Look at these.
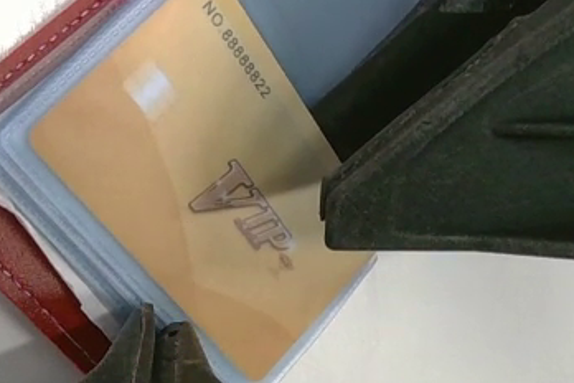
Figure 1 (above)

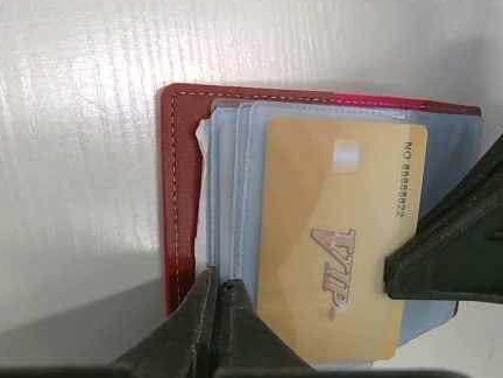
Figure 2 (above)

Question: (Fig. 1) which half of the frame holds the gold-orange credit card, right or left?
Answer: left

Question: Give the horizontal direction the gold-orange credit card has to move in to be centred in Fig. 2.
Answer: left

